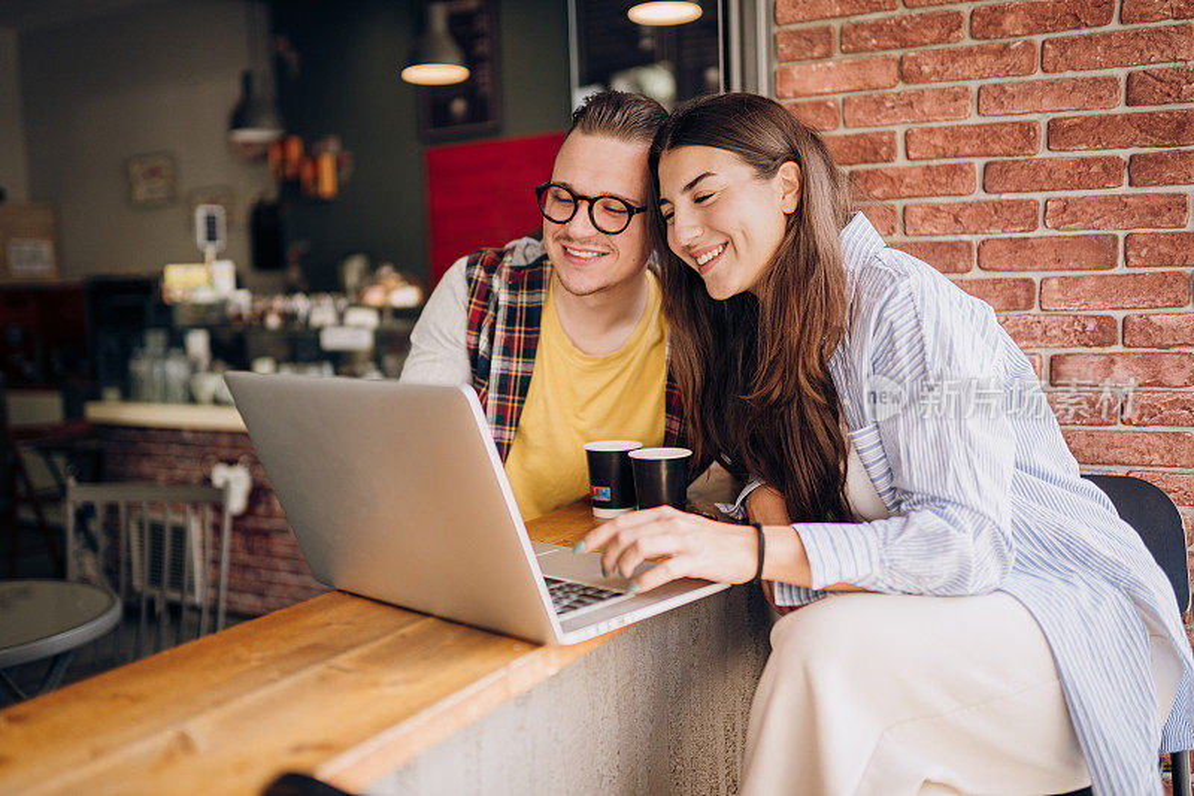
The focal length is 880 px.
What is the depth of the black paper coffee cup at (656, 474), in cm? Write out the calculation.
Opposite edges: (660, 447), (660, 506)
True size: about 9.5 cm
Size in pixels = 506 - 447 = 59 px
Distance = focal length * true size / size in pixels = 880 * 9.5 / 59 = 141.7 cm
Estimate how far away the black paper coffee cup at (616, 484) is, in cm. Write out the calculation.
Opposite edges: (612, 440), (612, 518)
True size: about 13.2 cm
Size in pixels = 518 - 440 = 78 px
Distance = focal length * true size / size in pixels = 880 * 13.2 / 78 = 148.9 cm
